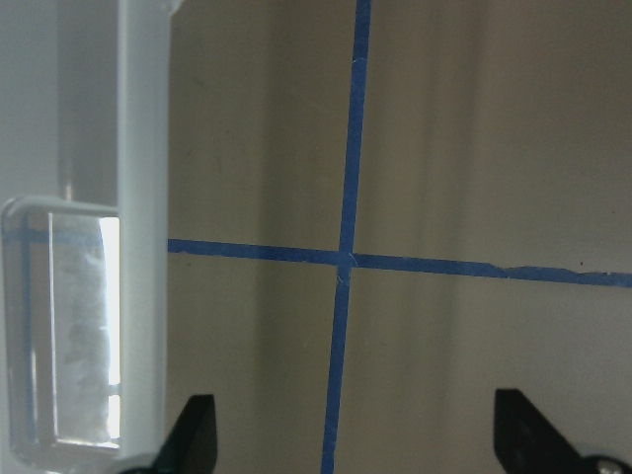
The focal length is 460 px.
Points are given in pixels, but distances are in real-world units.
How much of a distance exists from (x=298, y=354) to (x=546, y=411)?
187mm

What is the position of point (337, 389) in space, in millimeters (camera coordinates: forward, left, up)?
(340, -14, -113)

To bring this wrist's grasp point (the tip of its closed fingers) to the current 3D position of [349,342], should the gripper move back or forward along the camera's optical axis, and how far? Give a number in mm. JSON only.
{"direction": "forward", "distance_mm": 175}

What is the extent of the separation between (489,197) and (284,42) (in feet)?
0.57

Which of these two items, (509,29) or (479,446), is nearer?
(509,29)

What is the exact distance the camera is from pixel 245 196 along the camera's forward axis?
322mm

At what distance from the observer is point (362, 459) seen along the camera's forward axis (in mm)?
347

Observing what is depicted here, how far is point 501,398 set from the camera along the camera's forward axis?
14.0 centimetres

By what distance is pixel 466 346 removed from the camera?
33.2 centimetres

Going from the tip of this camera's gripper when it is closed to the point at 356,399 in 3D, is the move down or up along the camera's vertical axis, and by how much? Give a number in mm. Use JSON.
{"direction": "down", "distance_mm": 63}

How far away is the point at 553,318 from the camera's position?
0.33 meters

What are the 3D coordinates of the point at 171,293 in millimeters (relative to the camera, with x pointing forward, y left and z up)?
(334, 107, -41)

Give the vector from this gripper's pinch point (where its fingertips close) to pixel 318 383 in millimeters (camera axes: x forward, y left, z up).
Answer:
(180, 11, -51)

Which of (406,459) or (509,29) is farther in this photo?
(406,459)

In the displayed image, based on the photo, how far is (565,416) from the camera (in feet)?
1.11

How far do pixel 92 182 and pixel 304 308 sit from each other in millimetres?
175

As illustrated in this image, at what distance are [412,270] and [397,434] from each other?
0.411ft

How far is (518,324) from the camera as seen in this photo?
12.95 inches

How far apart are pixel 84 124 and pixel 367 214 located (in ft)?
0.68

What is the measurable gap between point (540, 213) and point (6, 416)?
42.5 centimetres

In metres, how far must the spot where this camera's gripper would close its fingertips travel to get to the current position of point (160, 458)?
0.07

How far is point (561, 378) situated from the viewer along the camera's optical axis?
0.33 metres

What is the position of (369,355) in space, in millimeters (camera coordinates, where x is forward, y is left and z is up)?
(335, -38, -86)

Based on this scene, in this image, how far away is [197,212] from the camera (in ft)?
1.07
